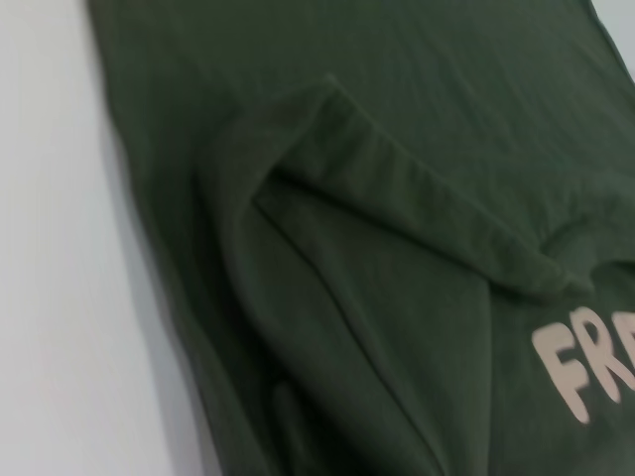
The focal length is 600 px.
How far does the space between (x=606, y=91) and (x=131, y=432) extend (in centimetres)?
47.6

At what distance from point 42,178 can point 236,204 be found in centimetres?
6.6

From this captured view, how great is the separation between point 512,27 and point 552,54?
0.144 feet

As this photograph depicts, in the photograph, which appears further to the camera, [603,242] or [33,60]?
[603,242]

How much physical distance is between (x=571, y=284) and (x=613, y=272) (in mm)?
61

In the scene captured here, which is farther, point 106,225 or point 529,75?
point 529,75

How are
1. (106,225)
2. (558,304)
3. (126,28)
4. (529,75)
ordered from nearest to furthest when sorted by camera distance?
(106,225) → (126,28) → (558,304) → (529,75)

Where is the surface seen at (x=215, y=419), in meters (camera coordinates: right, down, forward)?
(-0.029, 0.055, 0.188)

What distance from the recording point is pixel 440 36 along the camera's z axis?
39.1 cm

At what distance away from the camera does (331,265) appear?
0.25m

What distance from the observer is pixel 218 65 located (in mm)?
266

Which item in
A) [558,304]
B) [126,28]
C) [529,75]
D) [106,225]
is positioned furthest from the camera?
[529,75]

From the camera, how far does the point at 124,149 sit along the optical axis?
21.9 cm

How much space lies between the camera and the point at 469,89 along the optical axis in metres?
0.38

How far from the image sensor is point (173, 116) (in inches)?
9.37

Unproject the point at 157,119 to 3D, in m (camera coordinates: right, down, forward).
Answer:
(-0.059, -0.047, 0.233)

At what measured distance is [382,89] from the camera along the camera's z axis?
0.33 metres

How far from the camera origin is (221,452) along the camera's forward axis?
0.606ft

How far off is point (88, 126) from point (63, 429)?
0.11m

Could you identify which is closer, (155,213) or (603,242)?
(155,213)

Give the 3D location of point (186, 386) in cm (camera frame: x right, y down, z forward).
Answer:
(-3.9, 4.5, 19.0)

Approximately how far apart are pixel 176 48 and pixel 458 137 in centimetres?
16.9

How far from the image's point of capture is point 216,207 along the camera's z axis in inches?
8.79
